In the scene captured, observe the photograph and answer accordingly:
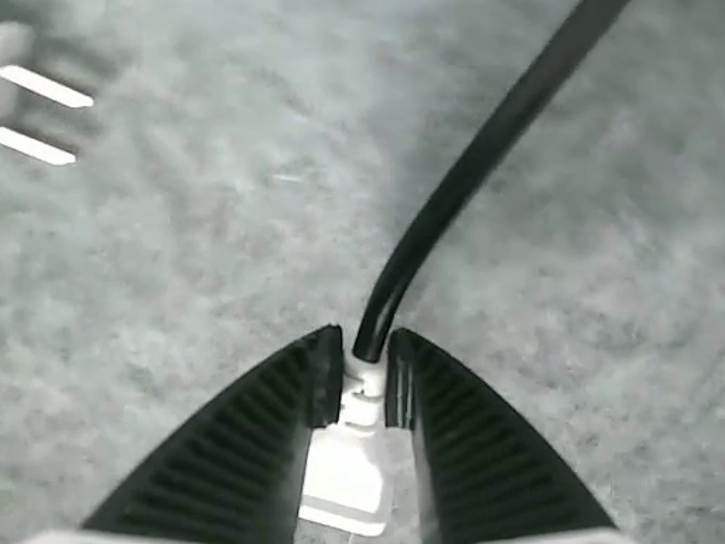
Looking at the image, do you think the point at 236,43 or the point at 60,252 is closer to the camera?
the point at 236,43

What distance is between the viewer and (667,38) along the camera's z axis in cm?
11.3

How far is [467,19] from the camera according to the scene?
0.115 meters

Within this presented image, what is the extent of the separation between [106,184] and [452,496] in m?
0.096

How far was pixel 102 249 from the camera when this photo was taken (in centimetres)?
14.6

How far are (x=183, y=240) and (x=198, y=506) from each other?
7.1 centimetres

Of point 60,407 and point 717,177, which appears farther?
point 60,407

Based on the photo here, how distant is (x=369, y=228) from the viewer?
138 mm

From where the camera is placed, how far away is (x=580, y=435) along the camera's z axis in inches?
6.48

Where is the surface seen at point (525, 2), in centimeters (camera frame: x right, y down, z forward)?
(2.9, -4.9, 11.2)

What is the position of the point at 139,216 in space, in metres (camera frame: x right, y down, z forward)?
(-0.048, -0.012, 0.141)

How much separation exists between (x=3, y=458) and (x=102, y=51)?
0.396ft

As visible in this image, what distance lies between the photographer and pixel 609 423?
0.530 ft

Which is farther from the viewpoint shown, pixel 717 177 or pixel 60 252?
pixel 60 252

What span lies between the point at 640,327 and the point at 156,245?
11.2 centimetres

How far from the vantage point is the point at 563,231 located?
13.5cm

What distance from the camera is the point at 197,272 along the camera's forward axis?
0.484 feet

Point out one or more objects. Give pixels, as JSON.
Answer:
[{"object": "black cord", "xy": [506, 120]}, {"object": "white plug", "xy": [349, 468]}]
